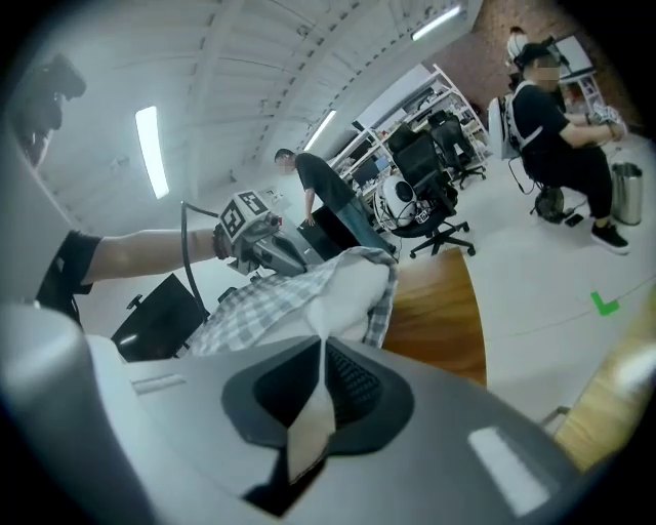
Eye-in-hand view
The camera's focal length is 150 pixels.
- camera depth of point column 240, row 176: 2731 mm
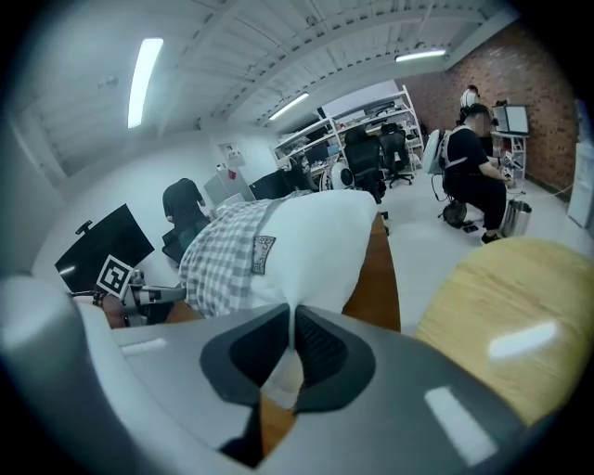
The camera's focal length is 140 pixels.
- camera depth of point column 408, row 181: 2140 mm
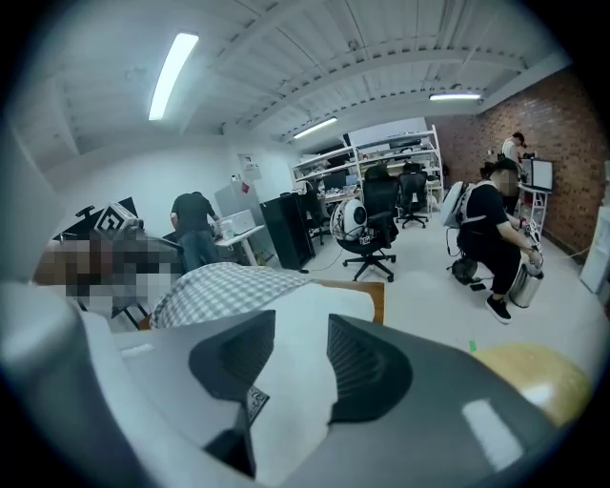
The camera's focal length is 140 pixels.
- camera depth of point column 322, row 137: 3691 mm
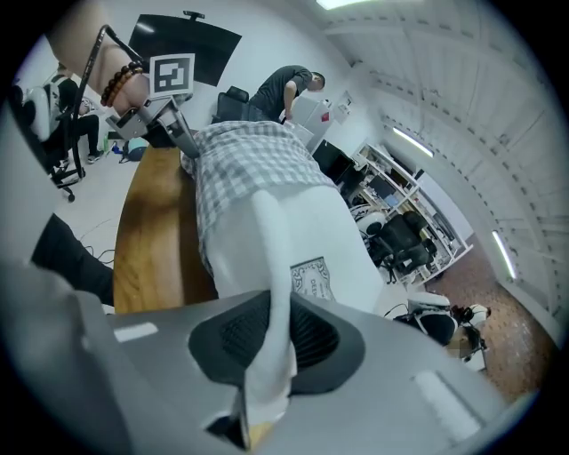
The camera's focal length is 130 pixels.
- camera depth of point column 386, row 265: 2316 mm
